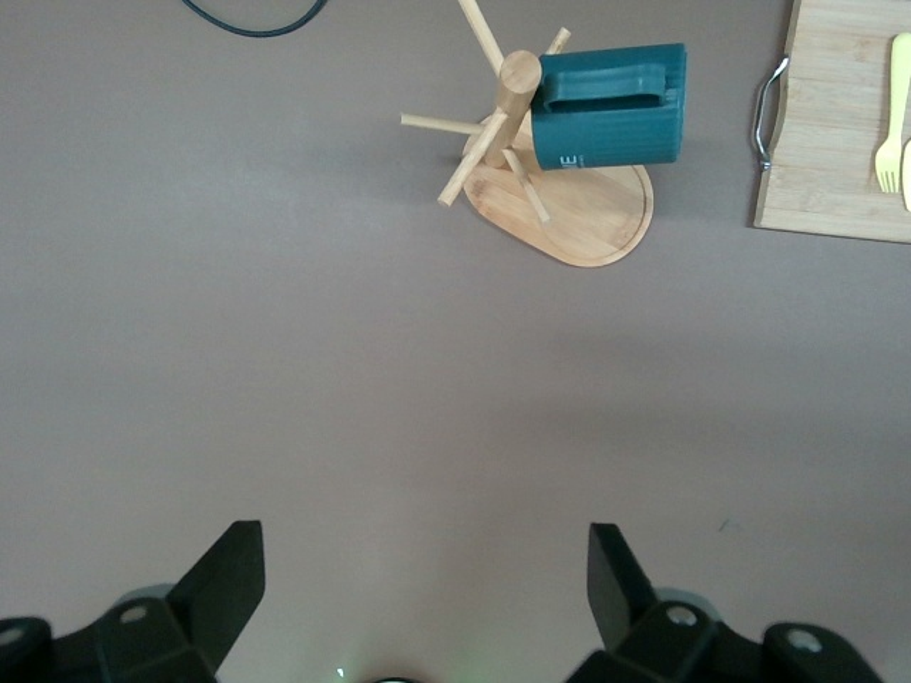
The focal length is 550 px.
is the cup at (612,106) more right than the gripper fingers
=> Yes.
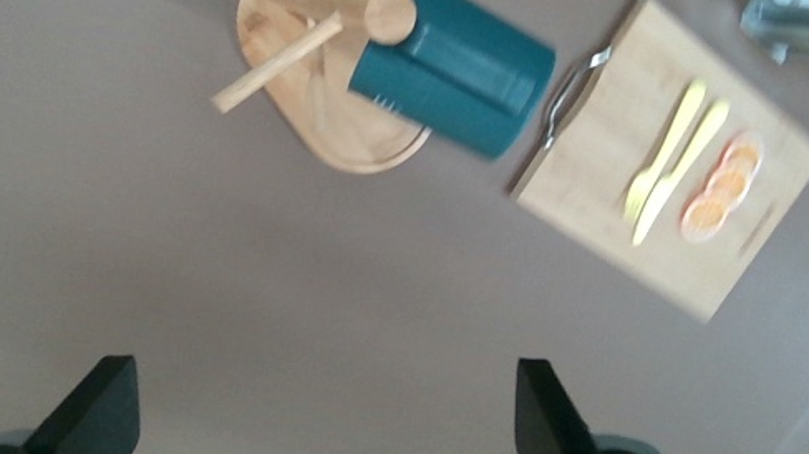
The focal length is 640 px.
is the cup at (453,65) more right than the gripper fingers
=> Yes.
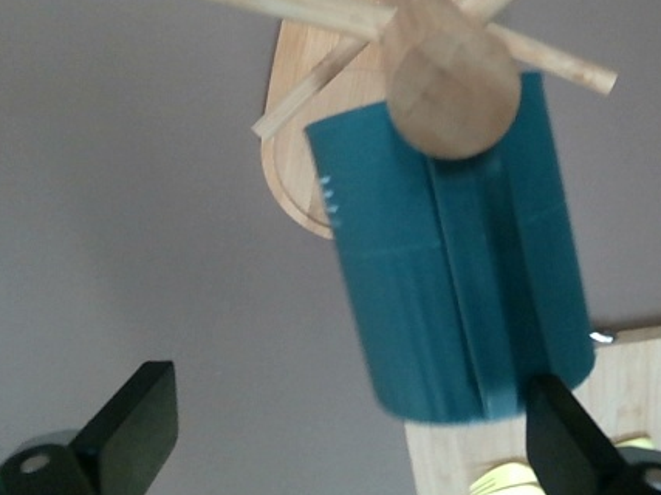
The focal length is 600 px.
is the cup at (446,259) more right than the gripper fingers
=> Yes.
